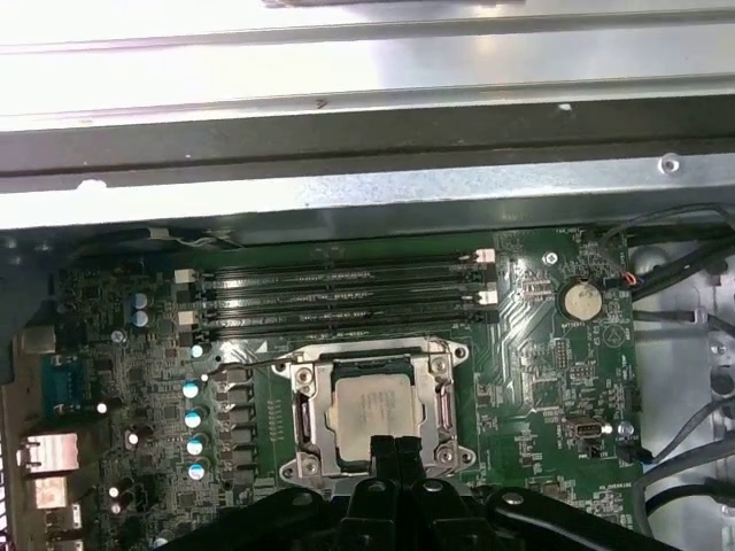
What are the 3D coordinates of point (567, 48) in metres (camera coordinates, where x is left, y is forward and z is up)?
(-0.121, 0.268, 0.138)

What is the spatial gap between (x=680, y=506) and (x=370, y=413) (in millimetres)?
190

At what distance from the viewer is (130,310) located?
0.234 metres

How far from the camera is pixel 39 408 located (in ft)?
0.710

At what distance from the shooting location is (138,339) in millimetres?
234

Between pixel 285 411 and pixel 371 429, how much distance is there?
46mm

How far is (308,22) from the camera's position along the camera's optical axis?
0.862 feet

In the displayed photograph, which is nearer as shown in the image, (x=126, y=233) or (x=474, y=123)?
(x=474, y=123)

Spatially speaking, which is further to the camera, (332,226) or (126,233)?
(332,226)

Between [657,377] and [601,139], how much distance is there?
22.3cm

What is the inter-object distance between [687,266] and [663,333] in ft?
0.131

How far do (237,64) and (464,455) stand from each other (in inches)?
9.94

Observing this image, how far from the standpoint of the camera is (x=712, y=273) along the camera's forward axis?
262mm

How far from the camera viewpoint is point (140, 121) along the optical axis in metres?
0.260

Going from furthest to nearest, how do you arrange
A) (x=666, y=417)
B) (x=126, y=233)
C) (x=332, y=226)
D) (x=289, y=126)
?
(x=666, y=417) > (x=332, y=226) > (x=126, y=233) > (x=289, y=126)

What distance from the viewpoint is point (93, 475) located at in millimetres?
226

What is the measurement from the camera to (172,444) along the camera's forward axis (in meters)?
0.234

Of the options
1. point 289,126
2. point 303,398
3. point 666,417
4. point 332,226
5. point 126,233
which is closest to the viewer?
point 289,126

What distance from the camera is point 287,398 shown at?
9.30 inches

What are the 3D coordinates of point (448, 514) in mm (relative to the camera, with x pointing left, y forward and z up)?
(-19, 101, -52)

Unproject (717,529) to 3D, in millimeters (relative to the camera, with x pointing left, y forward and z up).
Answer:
(-202, 259, -143)

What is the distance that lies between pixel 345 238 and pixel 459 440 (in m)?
0.122

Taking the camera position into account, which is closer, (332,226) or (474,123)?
(474,123)
